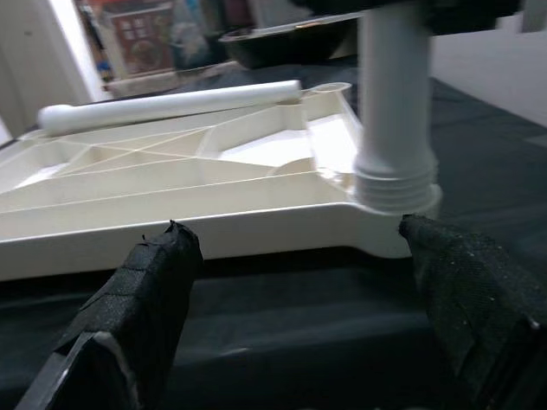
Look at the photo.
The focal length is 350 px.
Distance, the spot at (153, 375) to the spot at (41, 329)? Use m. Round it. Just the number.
0.16
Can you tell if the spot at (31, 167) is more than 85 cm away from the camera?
No.
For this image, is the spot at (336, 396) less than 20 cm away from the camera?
Yes.
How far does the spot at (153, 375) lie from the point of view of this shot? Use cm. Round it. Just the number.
7
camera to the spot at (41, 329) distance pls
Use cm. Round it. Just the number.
19
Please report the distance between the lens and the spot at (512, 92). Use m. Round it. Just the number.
0.40
